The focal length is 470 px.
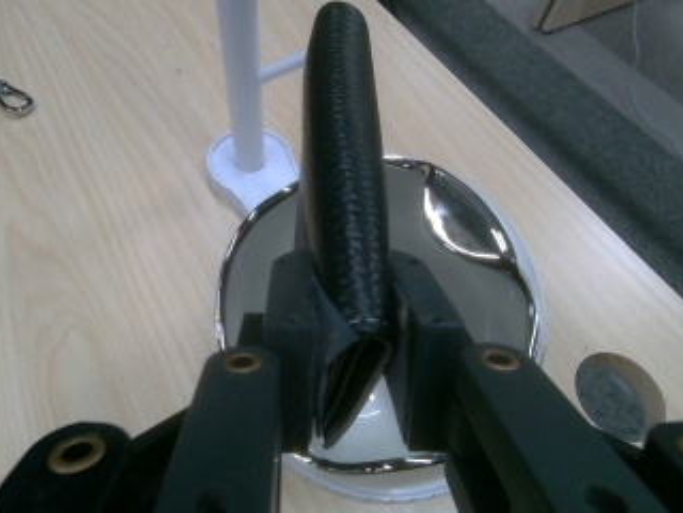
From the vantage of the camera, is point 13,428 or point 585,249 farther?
point 585,249

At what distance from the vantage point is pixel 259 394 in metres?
0.065

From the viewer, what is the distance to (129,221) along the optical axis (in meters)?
0.293

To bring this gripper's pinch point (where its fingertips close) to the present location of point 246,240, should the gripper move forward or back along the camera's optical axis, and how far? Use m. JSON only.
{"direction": "forward", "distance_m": 0.080}

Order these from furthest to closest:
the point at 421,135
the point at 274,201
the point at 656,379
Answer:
the point at 421,135 > the point at 656,379 > the point at 274,201

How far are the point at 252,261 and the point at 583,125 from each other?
1549 millimetres

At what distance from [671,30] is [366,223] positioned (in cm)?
221.4

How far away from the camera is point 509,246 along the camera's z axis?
17.1cm

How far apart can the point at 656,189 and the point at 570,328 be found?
132.2 cm

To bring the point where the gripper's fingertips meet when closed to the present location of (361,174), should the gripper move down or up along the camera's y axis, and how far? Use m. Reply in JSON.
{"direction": "up", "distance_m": 0.024}

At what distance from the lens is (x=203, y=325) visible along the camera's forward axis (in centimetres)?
26.4

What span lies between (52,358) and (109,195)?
0.114m

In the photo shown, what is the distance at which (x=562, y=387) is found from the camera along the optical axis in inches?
10.54

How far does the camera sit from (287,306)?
0.084m

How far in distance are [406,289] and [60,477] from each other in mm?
64

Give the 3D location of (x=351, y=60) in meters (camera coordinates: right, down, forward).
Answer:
(0.002, -0.050, 0.120)

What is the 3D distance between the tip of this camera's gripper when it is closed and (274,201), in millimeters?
95

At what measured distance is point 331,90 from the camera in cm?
11.3

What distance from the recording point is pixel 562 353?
278 millimetres

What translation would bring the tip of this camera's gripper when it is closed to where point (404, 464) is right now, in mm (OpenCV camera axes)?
(22, 64, 46)

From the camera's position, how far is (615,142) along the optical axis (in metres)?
1.445

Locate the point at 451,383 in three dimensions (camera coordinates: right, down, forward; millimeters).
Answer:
(18, 22, 80)

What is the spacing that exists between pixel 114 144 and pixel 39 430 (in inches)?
7.81

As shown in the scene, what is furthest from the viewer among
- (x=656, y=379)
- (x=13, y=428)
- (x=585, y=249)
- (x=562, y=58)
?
(x=562, y=58)

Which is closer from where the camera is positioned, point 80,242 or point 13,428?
point 13,428

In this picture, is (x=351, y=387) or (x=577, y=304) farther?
(x=577, y=304)

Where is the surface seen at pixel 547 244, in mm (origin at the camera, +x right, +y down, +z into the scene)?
(136, -8, 320)
